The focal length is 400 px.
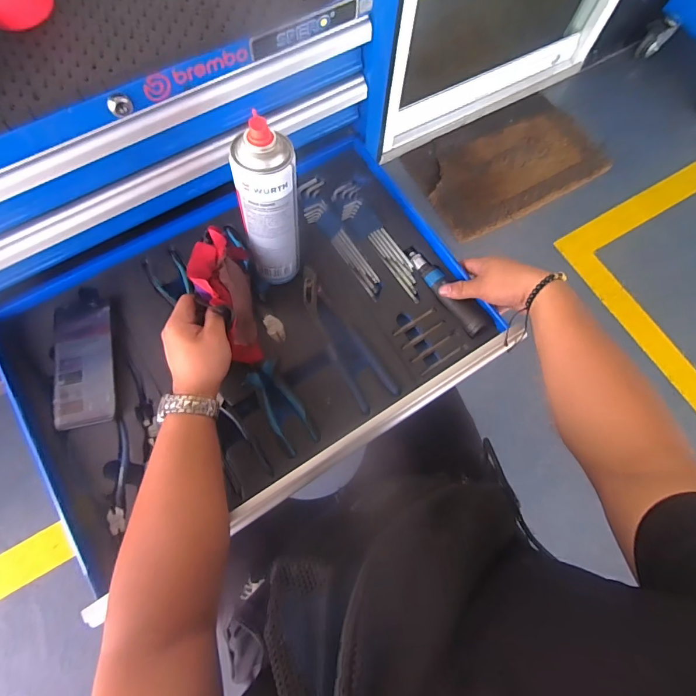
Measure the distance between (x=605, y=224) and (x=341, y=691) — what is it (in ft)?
5.508

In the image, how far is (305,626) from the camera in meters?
0.257

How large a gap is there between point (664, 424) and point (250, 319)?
0.463 m

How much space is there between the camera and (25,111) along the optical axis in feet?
1.146

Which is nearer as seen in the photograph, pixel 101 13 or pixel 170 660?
pixel 170 660

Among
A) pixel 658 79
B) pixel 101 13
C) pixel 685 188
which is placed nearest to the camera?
pixel 101 13

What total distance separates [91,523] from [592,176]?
1.836 metres

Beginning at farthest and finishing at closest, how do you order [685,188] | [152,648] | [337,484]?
[685,188], [337,484], [152,648]

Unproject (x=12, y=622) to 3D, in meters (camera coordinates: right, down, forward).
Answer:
(-0.907, 0.742, 1.082)

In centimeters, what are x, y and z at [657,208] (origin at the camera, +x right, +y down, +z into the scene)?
(110.9, -49.9, 143.2)

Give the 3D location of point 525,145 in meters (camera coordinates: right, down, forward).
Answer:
(0.712, -0.810, 1.601)

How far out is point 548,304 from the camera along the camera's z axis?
466 mm

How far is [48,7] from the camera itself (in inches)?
14.93

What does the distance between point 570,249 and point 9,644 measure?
2069mm

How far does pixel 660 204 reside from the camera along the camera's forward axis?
1422 mm

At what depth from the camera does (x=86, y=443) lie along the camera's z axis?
1.627 ft

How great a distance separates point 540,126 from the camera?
1592mm

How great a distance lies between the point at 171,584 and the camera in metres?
0.366

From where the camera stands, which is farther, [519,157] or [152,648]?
[519,157]

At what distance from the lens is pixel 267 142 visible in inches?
15.03

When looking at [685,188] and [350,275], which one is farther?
[685,188]

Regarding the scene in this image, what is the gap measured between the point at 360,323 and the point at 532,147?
4.841 feet

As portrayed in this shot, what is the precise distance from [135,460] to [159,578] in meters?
0.179
